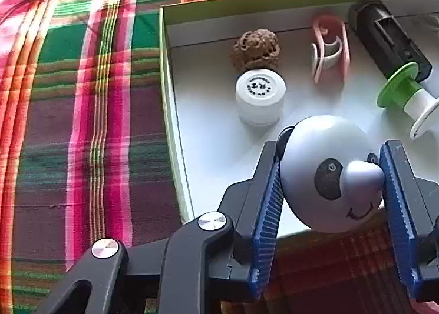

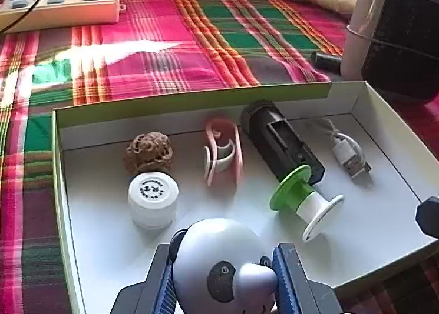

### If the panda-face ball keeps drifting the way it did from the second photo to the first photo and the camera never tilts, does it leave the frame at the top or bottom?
top

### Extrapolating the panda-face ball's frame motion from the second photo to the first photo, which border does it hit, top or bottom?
top

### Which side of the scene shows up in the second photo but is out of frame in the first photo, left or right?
right

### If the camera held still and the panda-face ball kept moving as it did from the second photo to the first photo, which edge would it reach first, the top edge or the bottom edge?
the top edge

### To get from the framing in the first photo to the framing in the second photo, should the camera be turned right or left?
right

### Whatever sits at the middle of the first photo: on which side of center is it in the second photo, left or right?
left

